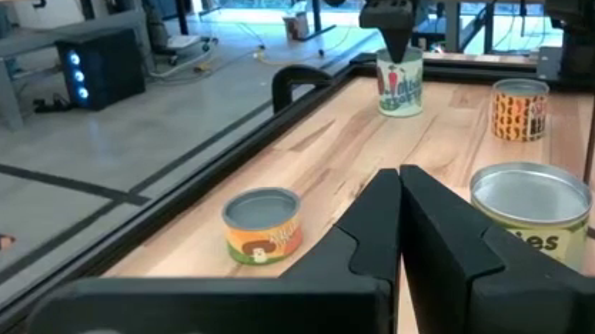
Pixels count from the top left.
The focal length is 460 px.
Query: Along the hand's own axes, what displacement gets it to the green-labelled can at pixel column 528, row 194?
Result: Right 90 millimeters; down 84 millimeters; forward 137 millimeters
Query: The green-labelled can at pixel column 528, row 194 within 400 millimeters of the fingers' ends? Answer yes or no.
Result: Yes
